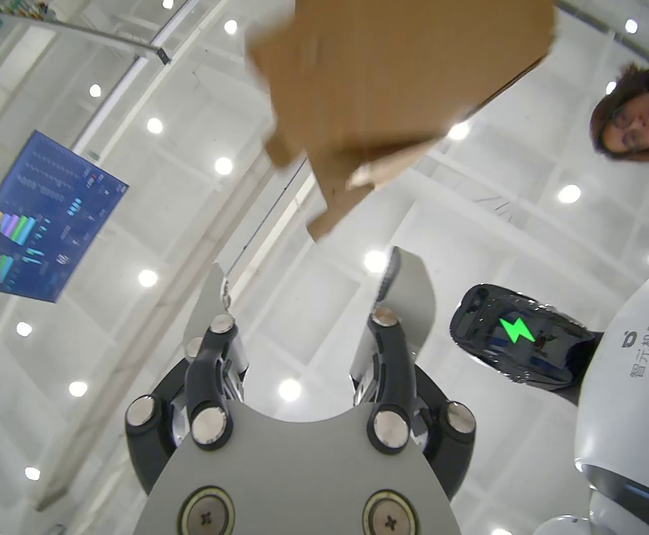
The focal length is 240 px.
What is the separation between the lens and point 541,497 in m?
2.64

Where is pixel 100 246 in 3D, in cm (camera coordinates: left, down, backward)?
(357.7, -17.8, -411.7)

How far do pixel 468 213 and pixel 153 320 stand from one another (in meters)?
5.19

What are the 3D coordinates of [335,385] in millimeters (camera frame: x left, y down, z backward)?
(-404, 2070, -3876)

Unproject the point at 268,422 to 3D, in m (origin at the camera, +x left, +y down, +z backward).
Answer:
(0.010, 0.040, -0.057)

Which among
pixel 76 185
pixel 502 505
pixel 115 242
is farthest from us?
pixel 115 242

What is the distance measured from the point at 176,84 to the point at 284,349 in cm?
488.9

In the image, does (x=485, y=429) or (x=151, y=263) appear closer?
(x=485, y=429)

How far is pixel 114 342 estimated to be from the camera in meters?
3.94

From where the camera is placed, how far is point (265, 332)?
4.21 meters

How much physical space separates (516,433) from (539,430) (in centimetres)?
28.5

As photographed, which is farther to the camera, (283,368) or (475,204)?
(283,368)

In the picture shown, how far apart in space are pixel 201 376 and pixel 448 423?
0.08 metres

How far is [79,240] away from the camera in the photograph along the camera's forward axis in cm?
239.5

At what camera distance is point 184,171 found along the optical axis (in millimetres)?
4188

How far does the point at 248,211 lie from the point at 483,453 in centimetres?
487.4

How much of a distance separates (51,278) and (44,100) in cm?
318.4

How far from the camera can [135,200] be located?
4.21 meters

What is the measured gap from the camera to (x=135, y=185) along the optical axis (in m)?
4.22

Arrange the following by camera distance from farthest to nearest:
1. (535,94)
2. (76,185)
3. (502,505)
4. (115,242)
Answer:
(115,242) → (535,94) → (502,505) → (76,185)

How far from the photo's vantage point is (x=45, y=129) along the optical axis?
3473 millimetres

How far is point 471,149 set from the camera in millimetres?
3494

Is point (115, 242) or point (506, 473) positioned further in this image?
point (115, 242)
